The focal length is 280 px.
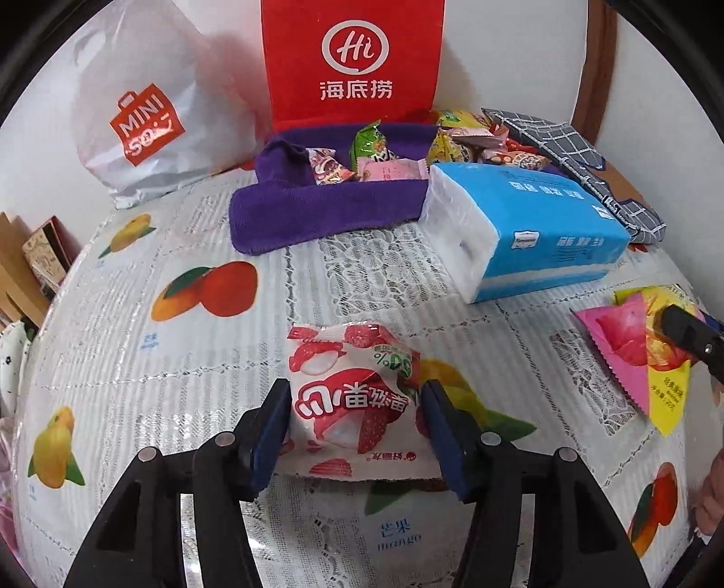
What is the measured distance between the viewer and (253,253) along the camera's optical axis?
0.615 ft

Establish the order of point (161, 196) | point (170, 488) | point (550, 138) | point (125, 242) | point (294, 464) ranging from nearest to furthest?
point (170, 488) < point (294, 464) < point (125, 242) < point (161, 196) < point (550, 138)

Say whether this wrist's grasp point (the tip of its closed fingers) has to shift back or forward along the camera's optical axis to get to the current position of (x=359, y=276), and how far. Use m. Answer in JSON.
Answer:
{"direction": "forward", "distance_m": 0.044}

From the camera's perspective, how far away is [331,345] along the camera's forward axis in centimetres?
11.8

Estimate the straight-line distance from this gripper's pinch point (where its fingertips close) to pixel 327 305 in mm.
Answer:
52

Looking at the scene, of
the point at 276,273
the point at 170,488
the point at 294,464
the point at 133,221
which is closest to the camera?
the point at 170,488

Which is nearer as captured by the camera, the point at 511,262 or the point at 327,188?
the point at 511,262

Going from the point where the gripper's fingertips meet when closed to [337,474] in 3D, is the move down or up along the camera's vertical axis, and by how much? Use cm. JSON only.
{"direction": "down", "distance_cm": 2.5}

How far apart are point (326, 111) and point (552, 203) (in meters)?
0.307

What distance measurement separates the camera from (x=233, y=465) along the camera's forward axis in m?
0.066

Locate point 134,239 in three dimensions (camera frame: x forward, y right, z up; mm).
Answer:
(218, -237, 80)

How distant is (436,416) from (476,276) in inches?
3.37

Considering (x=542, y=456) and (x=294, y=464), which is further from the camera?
(x=294, y=464)

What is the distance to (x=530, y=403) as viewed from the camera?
117mm

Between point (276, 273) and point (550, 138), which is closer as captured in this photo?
point (276, 273)

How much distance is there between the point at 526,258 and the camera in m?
0.131

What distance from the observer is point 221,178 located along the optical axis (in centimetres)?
28.9

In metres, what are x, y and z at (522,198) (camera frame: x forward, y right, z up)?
(0.133, 0.097, 0.068)

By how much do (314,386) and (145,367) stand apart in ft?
0.375

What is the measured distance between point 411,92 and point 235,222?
305 millimetres

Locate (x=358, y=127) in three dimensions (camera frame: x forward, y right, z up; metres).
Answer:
(0.309, 0.001, 0.248)

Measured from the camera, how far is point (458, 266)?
16.1 centimetres

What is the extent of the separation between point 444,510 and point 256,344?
12.2 centimetres

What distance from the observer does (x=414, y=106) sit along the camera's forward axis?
301 millimetres

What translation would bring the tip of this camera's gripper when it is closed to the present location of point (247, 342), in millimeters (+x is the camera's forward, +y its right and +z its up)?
(13, -59, 19)

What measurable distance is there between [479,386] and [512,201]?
104mm

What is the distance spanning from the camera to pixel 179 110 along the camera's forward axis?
207 millimetres
